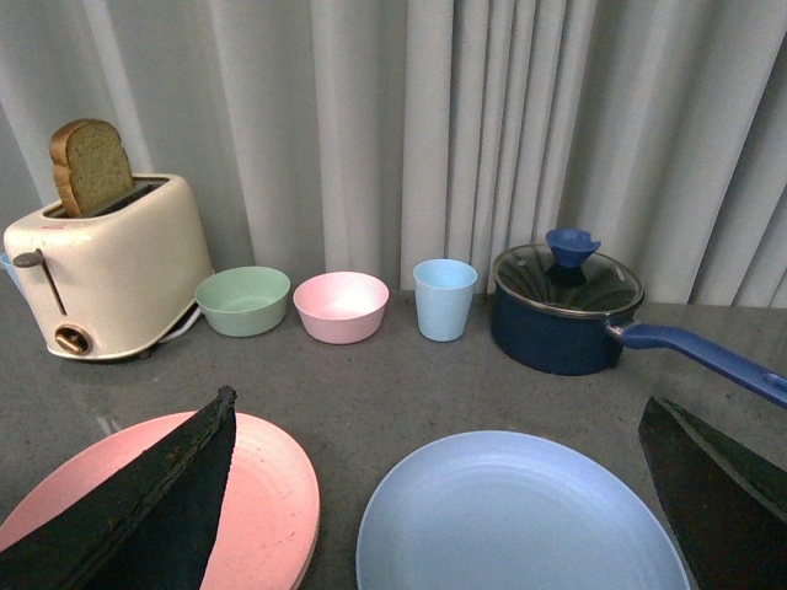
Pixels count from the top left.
The straight-line distance between the gripper tips and the pot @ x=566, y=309 is 44.0 cm.
To bring the tool in line with the pink plate @ x=277, y=493, nudge it left.
Relative to my fingers, the blue plate @ x=517, y=518 is on my right.
Depth-wise, along the approach, the blue plate @ x=517, y=518 lies in front of the fingers by 17.1 cm.
The z-distance from the camera to the pink plate @ x=277, y=493 is 38.8 cm.
To aim directly at the blue plate @ x=517, y=518, the end effector must shift, in its own camera frame, down.
